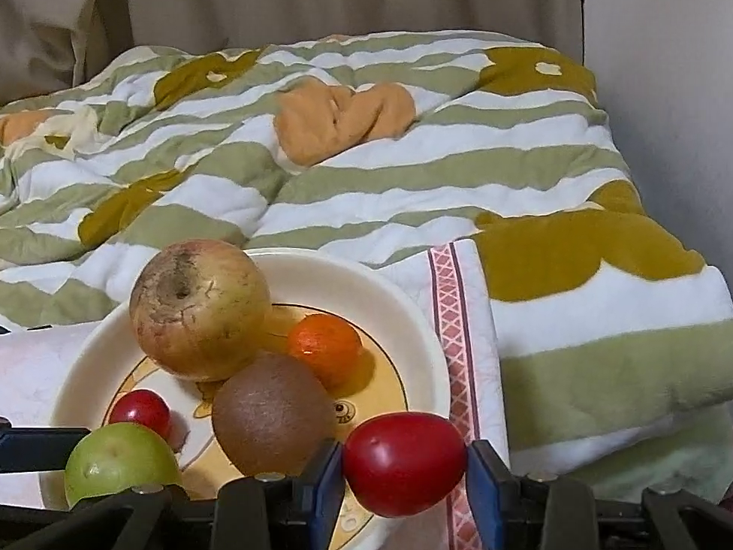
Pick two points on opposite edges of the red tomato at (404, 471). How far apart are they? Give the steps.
Actual size: about 2.6 cm
Edge pixels: (404, 412), (404, 515)
Size in pixels = 515 - 412 = 103 px
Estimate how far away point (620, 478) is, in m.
0.47
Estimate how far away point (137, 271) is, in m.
0.58
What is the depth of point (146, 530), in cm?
7.5
